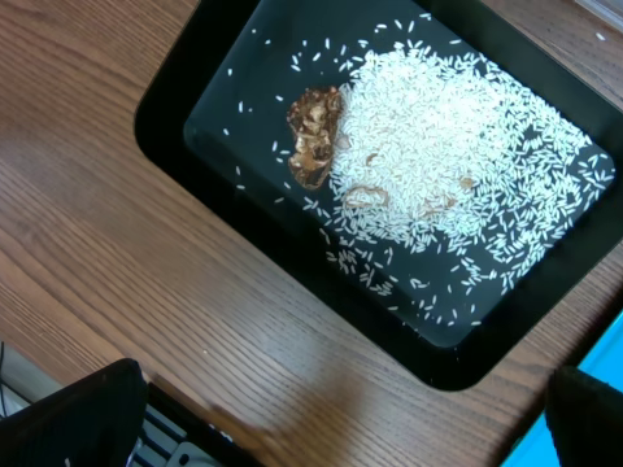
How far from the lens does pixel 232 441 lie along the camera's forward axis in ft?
1.146

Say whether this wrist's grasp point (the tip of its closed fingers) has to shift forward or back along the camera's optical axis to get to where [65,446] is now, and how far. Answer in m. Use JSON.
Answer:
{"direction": "back", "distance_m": 0.022}

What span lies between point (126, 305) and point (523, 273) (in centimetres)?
30.1

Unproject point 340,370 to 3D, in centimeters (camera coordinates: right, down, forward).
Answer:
(2.2, 10.2, 31.2)

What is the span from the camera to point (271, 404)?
13.12 inches

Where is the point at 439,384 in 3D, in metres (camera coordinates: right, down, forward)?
(0.079, 0.093, 0.253)

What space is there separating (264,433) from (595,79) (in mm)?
342

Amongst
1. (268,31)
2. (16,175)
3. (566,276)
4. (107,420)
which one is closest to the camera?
(107,420)

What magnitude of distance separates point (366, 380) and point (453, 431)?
73 millimetres

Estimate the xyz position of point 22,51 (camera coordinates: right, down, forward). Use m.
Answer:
(-0.215, -0.137, 0.334)

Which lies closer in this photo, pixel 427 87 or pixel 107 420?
pixel 107 420

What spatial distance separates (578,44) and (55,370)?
1.536ft

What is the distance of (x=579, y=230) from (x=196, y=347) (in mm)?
288

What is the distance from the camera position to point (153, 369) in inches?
14.04

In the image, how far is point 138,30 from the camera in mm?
306

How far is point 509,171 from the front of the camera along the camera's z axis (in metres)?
0.253

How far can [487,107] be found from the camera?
24.9cm

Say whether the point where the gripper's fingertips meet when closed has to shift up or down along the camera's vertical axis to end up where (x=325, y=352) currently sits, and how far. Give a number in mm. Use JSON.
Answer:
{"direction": "down", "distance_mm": 54}

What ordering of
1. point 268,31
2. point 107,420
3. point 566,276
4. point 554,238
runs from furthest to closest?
point 268,31 > point 554,238 > point 566,276 > point 107,420

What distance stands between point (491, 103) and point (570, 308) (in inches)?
5.61

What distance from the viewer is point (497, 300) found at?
0.885ft

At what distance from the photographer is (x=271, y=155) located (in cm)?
29.2

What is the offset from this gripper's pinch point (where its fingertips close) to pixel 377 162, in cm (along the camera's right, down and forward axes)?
(3.5, -8.0, 17.5)

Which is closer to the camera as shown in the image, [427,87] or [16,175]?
[427,87]

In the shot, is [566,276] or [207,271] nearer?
[566,276]

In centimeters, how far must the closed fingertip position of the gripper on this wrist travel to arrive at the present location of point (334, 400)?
24.2

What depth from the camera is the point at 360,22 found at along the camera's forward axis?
0.859ft
